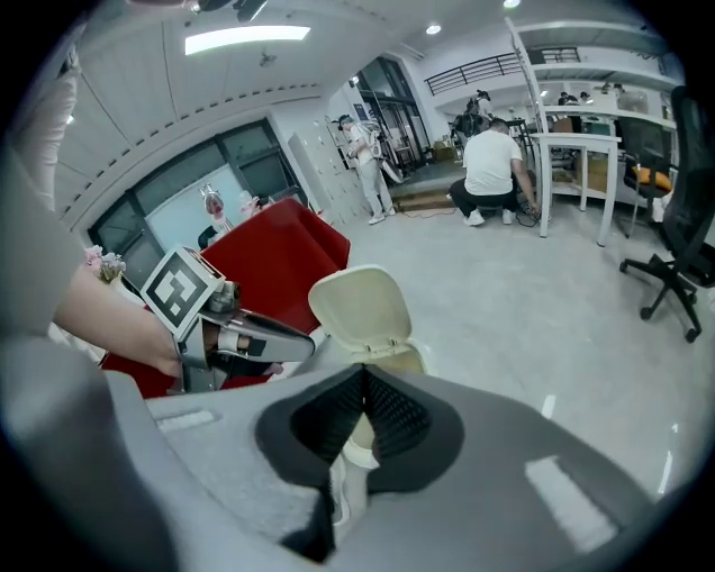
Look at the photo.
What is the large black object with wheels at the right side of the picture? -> It is a black office chair on a wheeled base.
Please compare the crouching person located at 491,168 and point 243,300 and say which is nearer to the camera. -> point 243,300
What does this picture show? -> It shows a wide-angle view past a gripper with black jaws toward an open cream-coloured lid, in a bright room with people working in the background.
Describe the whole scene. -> A fisheye camera looks over a grey gripper with black jaws, with an open cream-coloured lid just ahead and a person's arm beside a device carrying a black-and-white square marker on the left. Behind them are a red-covered table and a pale, shiny floor. Further back, one person stands near a wall, another in a white shirt crouches by a white table, and there are shelves and an office chair on the right.
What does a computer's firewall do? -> It monitors network traffic and blocks connections that its rules don't allow.
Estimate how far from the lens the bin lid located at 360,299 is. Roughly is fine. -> 0.3 m
